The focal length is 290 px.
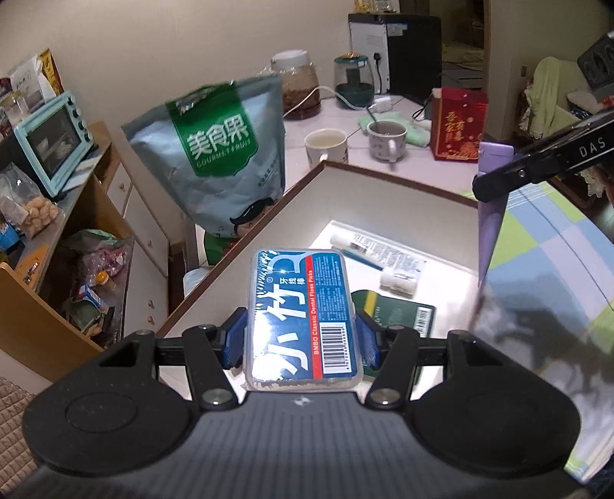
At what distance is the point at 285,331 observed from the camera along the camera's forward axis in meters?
0.126

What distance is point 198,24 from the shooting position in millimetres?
860

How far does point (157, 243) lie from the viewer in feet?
4.299

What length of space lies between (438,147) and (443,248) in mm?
284

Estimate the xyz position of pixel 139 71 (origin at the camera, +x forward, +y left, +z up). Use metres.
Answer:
(0.896, 0.686, 0.727)

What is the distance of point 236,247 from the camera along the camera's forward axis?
30.3 centimetres

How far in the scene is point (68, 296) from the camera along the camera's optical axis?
755 mm

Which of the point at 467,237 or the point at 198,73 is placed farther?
the point at 198,73

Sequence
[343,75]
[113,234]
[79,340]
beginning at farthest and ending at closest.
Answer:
[113,234]
[343,75]
[79,340]

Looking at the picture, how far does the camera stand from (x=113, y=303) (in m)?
0.817

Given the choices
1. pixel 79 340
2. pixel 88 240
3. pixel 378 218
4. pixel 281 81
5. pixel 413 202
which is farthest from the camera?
pixel 88 240

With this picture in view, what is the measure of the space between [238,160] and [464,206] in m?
0.280

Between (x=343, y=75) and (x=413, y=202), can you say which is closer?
(x=413, y=202)

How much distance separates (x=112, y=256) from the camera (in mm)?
897

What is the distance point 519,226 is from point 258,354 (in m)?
0.500

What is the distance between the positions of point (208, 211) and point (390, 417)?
0.336 meters

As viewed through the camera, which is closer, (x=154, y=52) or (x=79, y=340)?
(x=79, y=340)

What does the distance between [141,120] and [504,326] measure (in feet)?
1.678

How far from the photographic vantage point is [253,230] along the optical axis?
0.316 m

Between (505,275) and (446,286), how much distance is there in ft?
0.343

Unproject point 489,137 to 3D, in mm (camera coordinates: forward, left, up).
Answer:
(1889, -1571, 897)

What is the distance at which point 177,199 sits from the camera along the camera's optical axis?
33.3 cm

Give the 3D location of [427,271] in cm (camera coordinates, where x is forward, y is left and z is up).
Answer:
(37.5, -17.7, -3.9)
